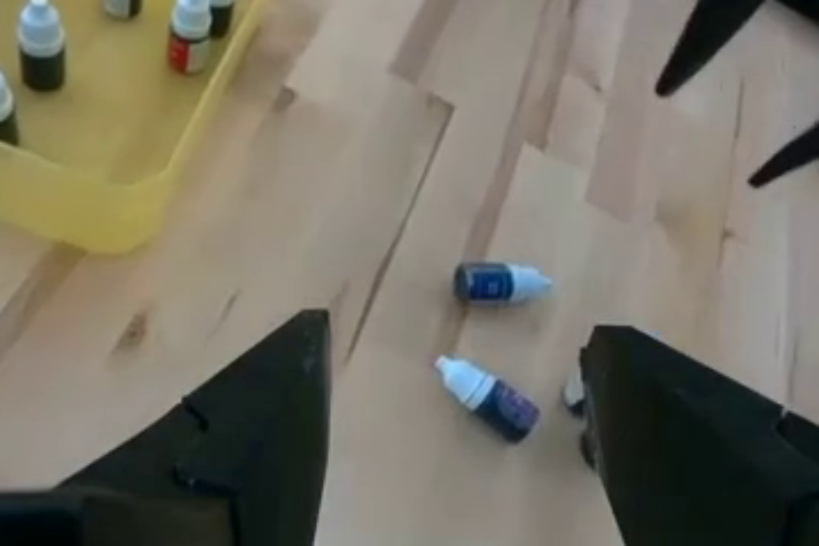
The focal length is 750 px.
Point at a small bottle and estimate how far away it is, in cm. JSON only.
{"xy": [487, 395], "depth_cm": 31.7}
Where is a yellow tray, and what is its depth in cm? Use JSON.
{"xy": [83, 184], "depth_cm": 25.8}
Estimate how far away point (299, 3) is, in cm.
42.2
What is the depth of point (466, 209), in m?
0.386
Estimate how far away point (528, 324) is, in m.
0.362
